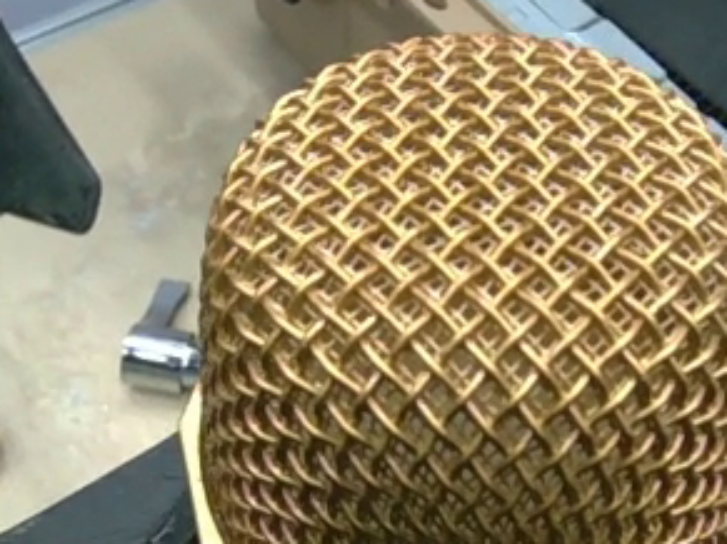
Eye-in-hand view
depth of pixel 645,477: 3.0 in
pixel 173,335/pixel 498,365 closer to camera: Pixel 498,365
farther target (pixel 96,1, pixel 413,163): Pixel 96,1
